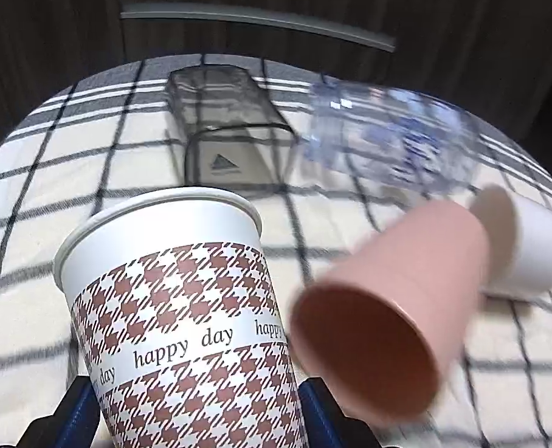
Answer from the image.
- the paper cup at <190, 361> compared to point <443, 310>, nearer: The paper cup at <190, 361>.
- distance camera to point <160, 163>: 243 mm.
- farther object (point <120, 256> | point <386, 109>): Point <386, 109>.
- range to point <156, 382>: 77 mm.
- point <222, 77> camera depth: 237 mm.
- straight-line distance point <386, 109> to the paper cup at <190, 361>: 199 mm.
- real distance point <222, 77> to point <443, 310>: 195 mm.
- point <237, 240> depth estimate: 100 mm.
